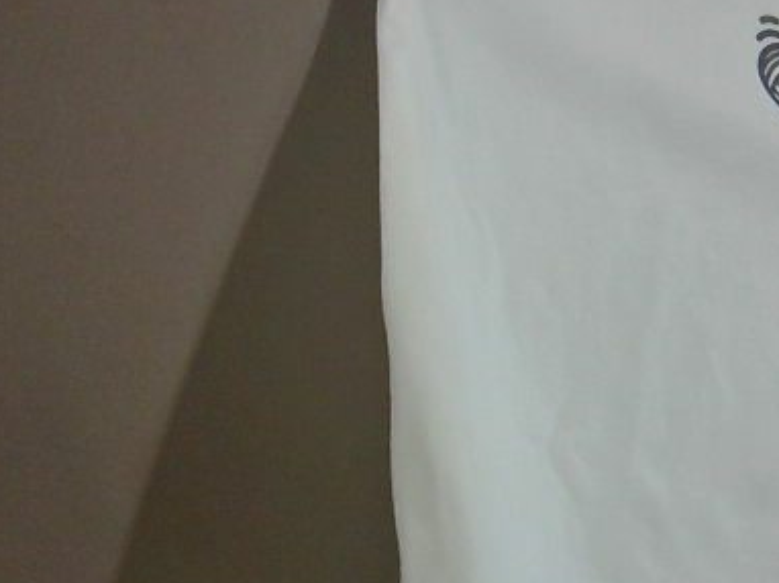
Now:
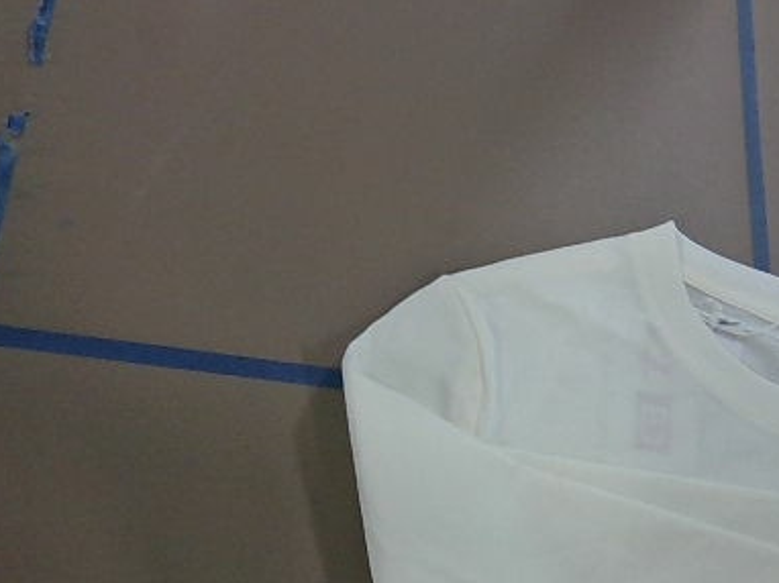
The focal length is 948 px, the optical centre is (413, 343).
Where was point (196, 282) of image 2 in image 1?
out of view
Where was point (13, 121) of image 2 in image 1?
out of view
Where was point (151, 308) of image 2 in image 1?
out of view
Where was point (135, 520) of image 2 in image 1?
out of view
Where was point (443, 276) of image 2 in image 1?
out of view
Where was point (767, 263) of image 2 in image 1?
out of view
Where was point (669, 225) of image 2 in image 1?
out of view
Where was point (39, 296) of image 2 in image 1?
out of view
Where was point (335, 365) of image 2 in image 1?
out of view
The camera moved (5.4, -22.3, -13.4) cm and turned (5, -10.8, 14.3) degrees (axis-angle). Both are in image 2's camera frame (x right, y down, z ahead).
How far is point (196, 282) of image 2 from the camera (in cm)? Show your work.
Same point in image 1: out of view, so can't triangulate
Estimated depth ≈ 46.2 cm
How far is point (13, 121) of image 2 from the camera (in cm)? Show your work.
Same point in image 1: out of view, so can't triangulate
Estimated depth ≈ 47.2 cm
